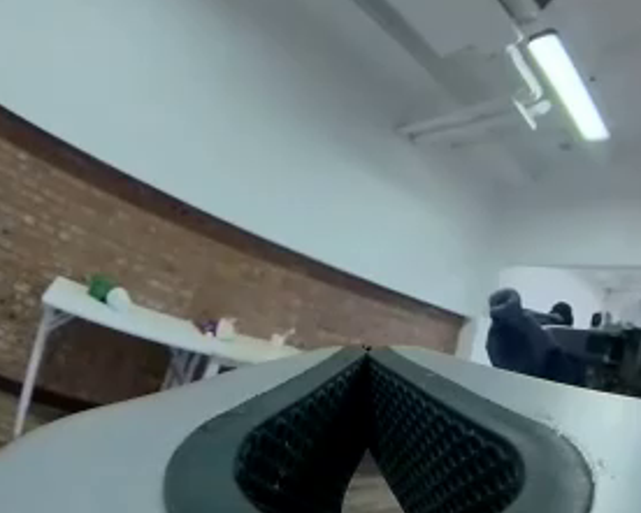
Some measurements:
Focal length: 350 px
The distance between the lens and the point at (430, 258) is 3.38 m.
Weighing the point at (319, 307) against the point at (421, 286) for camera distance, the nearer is the point at (319, 307).
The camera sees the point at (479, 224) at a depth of 3.83 m.
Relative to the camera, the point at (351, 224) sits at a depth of 2.82 m.
